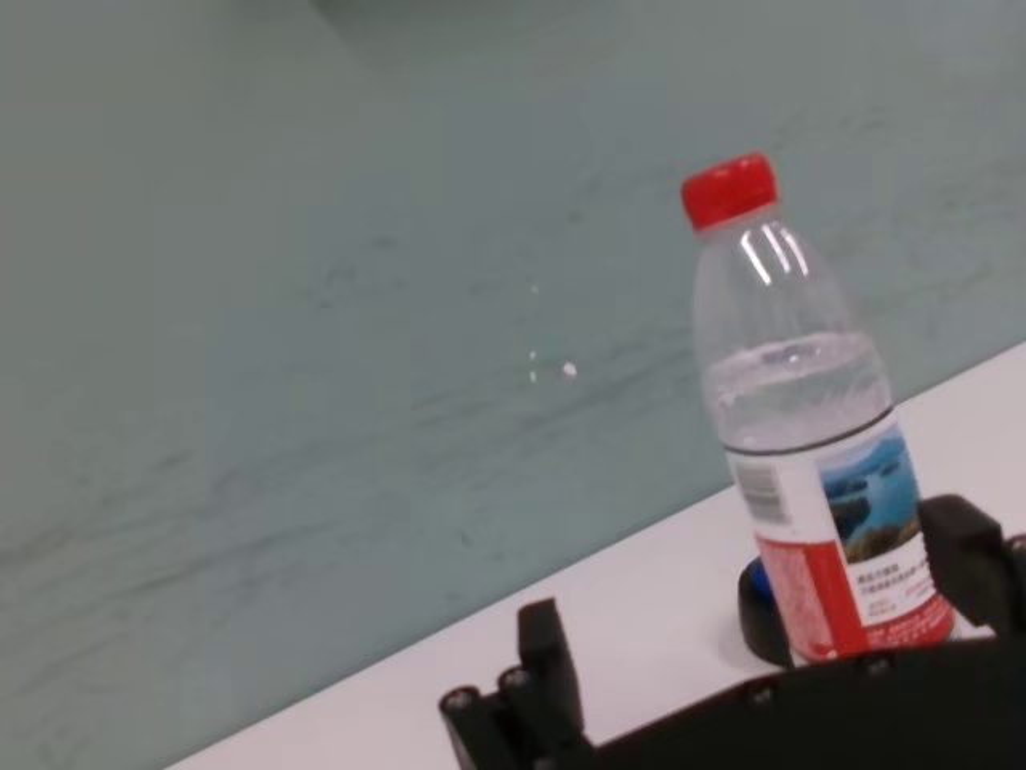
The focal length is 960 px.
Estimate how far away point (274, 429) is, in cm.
56.5
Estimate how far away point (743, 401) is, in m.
0.346
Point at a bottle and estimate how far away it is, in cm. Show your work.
Position in the image: (795, 389)
Edge pixels: (719, 441), (887, 382)
Span in pixels = sqrt((887 - 719)**2 + (441 - 382)**2) = 178 px
Physical span ~ 6.2 cm
Depth = focal length * physical span / span in pixels = 960 * 6.2 / 178 = 33.4 cm
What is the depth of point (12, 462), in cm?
51.5
